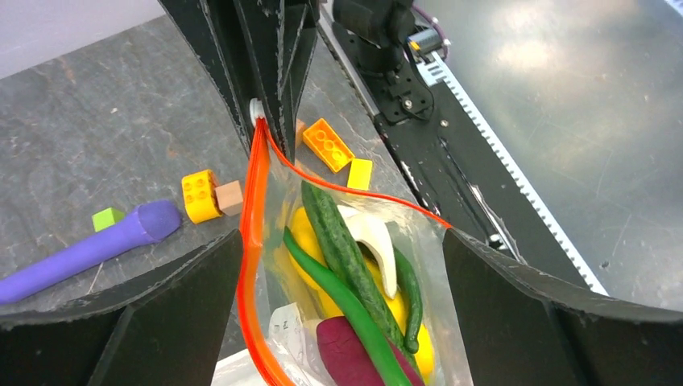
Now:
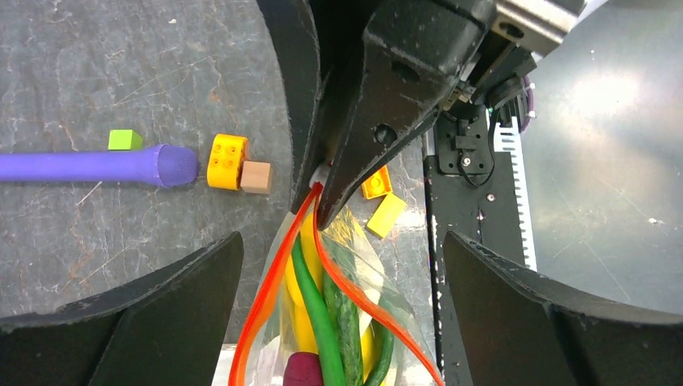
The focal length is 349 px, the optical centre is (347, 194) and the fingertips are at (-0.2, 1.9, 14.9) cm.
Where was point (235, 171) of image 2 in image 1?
[210, 199]
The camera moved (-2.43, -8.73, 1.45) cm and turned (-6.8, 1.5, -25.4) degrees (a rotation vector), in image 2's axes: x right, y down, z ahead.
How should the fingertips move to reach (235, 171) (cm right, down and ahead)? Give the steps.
In image 1: (210, 199)
Lens distortion: small
Without the rotation = (210, 199) rotated by (6.8, -1.5, 25.4) degrees = (218, 96)
Disparity in y = 96 - 171 = -75 px
Pixels from centre = 96 - 194 = -98 px
Depth = (focal length * move down - pixels from centre * move ahead) / disparity = (349 * (-8.73) - (-98) * 1.45) / (-75) = (-3046.77 - (-142.1)) / (-75) = -2904.67 / (-75) = 38.7 cm
Right of the camera = (x - centre x) * depth / focal length = (235 - 347) * 38.7 / 349 = -12.4 cm
Down from the camera = (y - centre y) * depth / focal length = (171 - 194) * 38.7 / 349 = -2.6 cm
Offset = (right, down, depth) - fingertips = (-12.4, -2.6, 38.7) - (-0.2, 1.9, 14.9) = (-12.2, -4.5, 23.8) cm
Would closing now pinch that exact spot? no
